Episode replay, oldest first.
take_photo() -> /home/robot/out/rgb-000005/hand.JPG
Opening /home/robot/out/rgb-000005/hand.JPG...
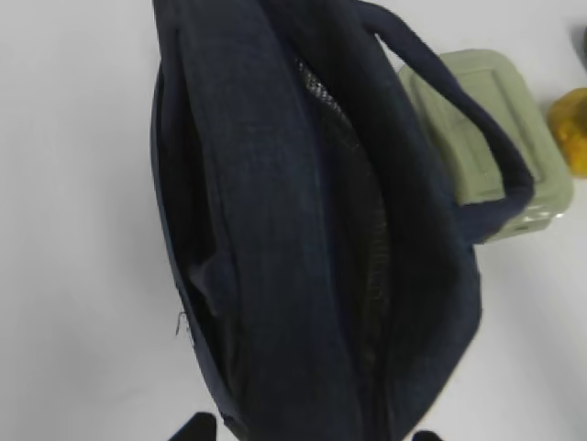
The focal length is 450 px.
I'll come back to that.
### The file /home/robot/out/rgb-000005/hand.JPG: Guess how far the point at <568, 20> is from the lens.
424 millimetres

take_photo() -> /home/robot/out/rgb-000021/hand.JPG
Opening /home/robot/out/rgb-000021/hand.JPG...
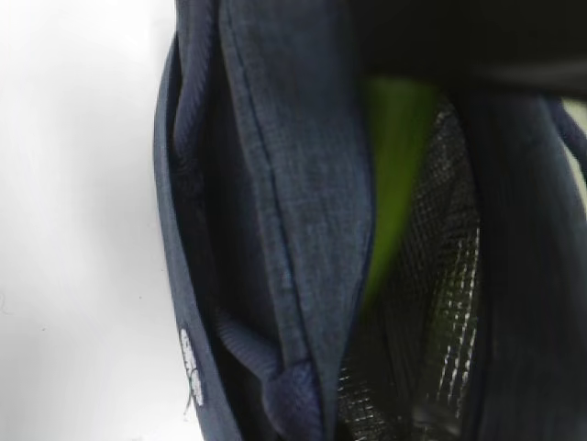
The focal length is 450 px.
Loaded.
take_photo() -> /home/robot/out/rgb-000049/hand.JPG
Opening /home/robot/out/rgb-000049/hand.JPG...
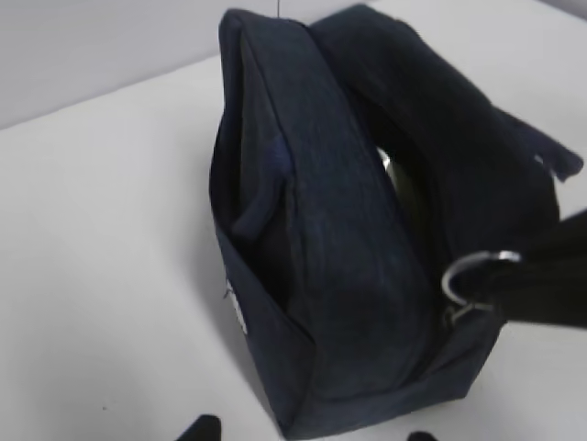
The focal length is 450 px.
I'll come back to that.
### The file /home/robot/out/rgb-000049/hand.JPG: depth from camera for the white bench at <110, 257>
391 millimetres

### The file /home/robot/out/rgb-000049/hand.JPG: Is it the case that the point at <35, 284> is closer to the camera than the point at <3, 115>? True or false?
true

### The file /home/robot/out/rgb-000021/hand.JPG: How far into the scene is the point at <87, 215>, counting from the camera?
321 millimetres

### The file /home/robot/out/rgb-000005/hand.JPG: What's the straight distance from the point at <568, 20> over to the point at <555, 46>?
32 millimetres

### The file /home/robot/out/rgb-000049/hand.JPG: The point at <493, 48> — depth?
578 millimetres

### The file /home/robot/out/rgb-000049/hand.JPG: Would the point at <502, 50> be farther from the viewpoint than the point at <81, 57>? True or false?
true

